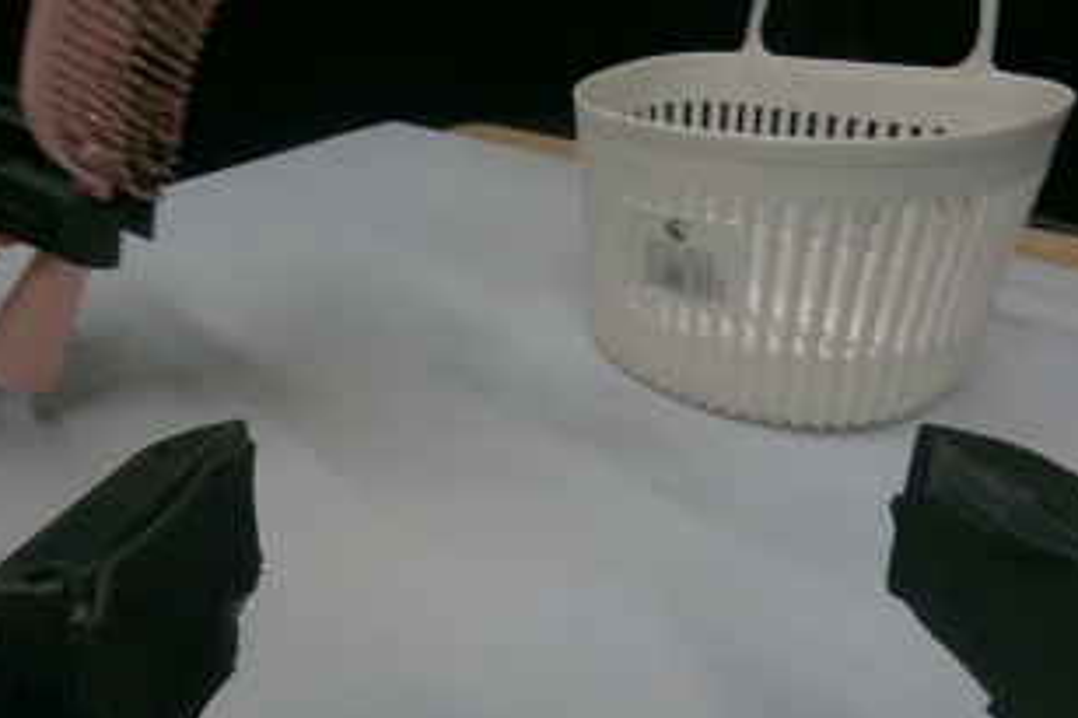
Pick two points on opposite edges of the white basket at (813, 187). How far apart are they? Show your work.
Physical size ≈ 14.1 cm
Opposite edges: (586, 213), (1027, 213)
Size in pixels = 1027 − 586 = 441 px
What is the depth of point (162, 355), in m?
0.35
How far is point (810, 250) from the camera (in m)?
0.23
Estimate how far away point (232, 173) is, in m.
0.60
